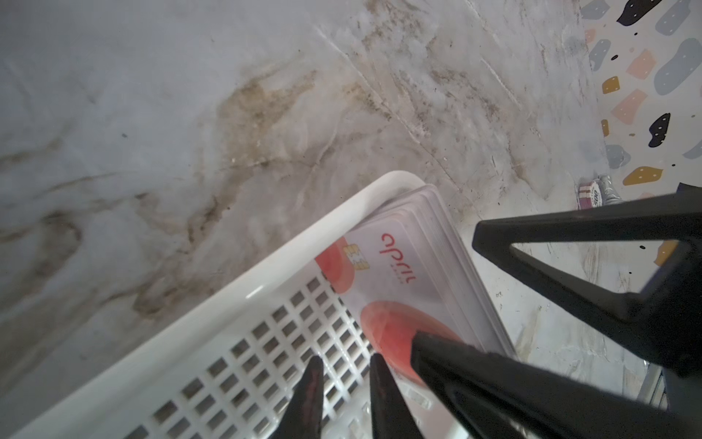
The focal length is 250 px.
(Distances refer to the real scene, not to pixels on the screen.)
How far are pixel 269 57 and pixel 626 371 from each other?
1.750ft

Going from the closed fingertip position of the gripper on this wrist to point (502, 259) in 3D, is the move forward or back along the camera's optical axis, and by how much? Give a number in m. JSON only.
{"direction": "forward", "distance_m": 0.018}

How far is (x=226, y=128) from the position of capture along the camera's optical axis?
107 mm

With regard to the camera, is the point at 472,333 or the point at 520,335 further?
the point at 520,335

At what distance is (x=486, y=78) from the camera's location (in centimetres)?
21.4

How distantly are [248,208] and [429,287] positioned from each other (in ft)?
0.26

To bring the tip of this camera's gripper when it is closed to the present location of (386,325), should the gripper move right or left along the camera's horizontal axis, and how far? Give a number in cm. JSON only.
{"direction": "right", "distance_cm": 1.8}

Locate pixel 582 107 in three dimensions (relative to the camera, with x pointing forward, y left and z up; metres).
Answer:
(0.330, -0.315, 0.154)

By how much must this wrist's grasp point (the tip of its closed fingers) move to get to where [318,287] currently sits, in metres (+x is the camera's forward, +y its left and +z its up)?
(0.025, 0.013, 0.025)

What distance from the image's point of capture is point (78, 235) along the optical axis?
0.08 metres

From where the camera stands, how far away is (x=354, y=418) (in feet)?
0.40

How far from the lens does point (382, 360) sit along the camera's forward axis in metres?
0.09

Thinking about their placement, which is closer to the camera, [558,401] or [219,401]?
[558,401]

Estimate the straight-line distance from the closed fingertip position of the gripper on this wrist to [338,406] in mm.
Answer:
39

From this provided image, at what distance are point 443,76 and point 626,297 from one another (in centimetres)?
16.3

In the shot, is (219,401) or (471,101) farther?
(471,101)

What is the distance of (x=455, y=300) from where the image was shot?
0.280 feet

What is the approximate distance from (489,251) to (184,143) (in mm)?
138

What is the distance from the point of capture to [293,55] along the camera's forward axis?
0.410ft

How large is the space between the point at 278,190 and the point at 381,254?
58 millimetres

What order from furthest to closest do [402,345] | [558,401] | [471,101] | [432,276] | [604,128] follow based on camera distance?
[604,128] > [471,101] > [402,345] > [432,276] > [558,401]

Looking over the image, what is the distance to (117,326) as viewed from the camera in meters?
0.08

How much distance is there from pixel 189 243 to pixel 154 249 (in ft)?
0.04

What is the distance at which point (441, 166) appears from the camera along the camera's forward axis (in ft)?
0.58

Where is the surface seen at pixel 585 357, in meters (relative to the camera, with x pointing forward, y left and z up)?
(0.269, -0.261, -0.129)

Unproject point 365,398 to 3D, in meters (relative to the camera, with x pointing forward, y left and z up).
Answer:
(0.127, -0.009, -0.080)

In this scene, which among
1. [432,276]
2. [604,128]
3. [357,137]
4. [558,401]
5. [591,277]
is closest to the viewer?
[558,401]
